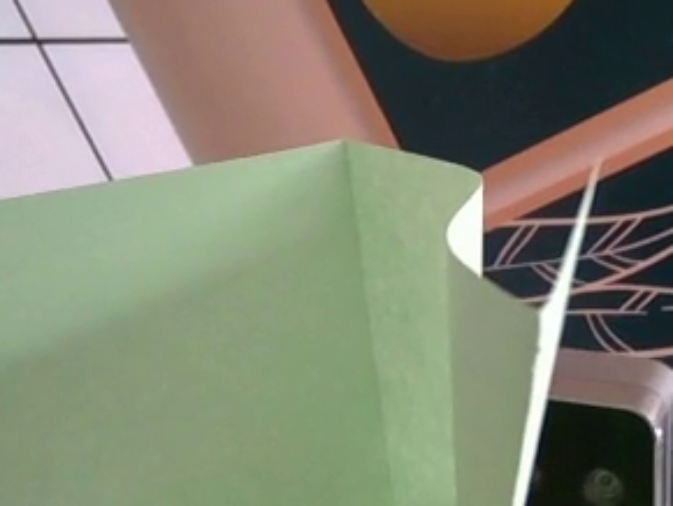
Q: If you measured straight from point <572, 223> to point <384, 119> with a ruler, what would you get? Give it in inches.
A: 6.2 in.
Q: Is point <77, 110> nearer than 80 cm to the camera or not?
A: Yes.
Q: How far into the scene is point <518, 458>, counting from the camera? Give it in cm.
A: 7.3 cm.
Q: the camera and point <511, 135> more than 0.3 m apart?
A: Yes.
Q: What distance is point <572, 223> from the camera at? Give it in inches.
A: 25.8 in.
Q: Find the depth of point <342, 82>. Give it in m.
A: 0.688 m.
